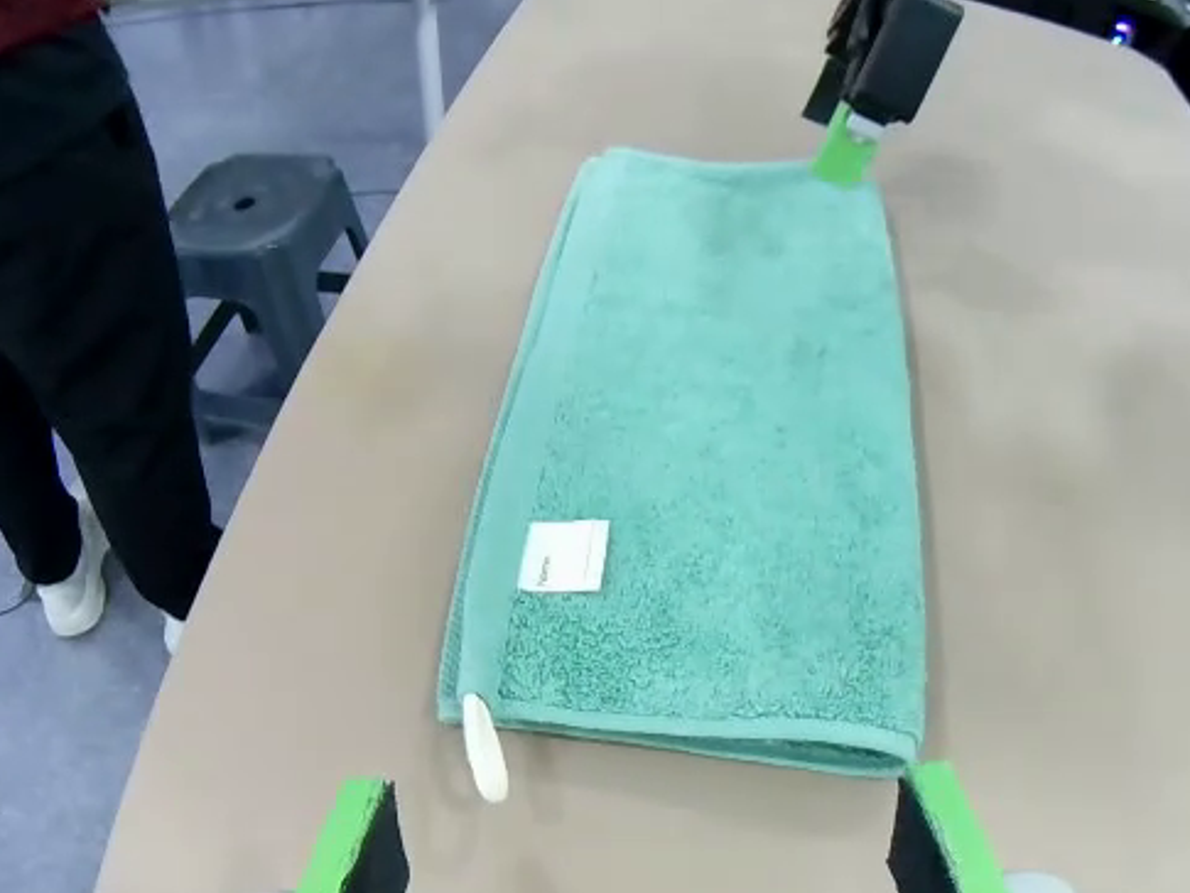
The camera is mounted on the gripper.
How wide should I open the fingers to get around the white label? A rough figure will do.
Approximately 3 cm.

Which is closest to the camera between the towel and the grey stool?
The towel.

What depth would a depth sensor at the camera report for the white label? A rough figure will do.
Approximately 33 cm.

